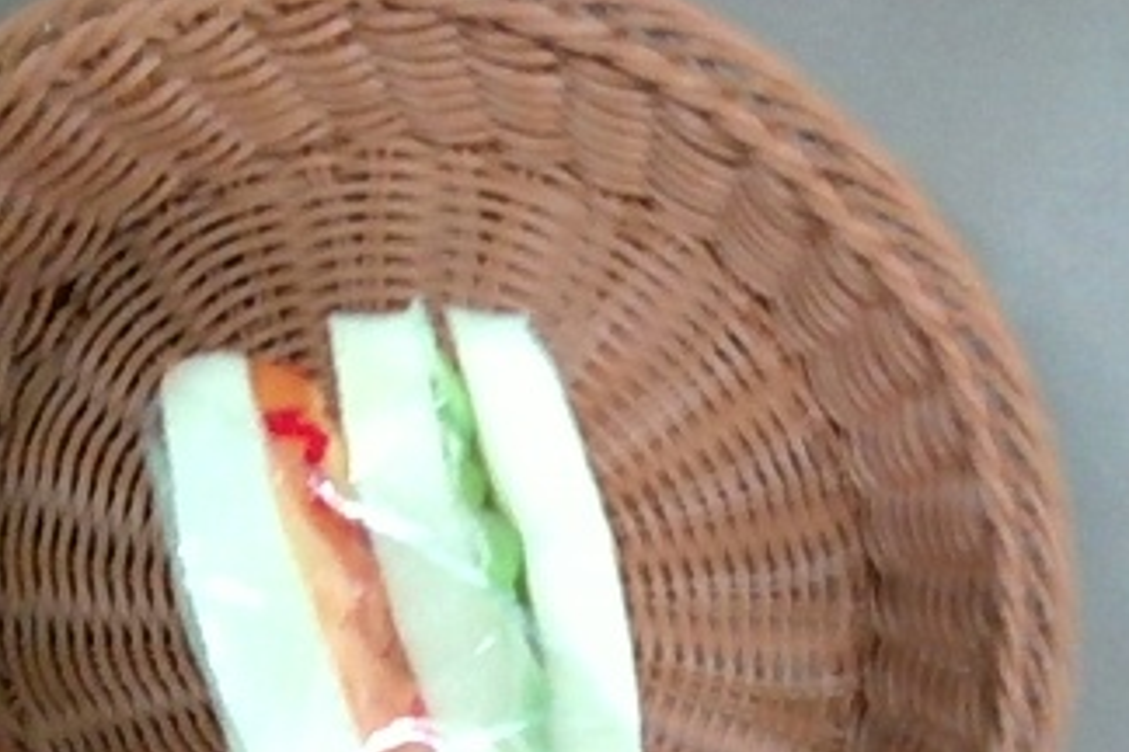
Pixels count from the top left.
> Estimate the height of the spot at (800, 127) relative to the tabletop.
It's 5.7 centimetres up.
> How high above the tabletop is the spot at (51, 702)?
It's 1.6 centimetres up.
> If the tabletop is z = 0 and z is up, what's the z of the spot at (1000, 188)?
Its height is 0.0 centimetres.
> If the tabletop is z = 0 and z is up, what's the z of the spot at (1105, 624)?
Its height is 0.0 centimetres.
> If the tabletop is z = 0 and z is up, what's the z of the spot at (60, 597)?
It's 1.5 centimetres up.
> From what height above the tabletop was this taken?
It's 33.0 centimetres up.
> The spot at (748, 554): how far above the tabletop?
Its height is 1.9 centimetres.
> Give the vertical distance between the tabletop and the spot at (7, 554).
It's 1.6 centimetres up.
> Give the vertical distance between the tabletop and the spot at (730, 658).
Its height is 1.9 centimetres.
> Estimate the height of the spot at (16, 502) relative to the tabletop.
Its height is 1.6 centimetres.
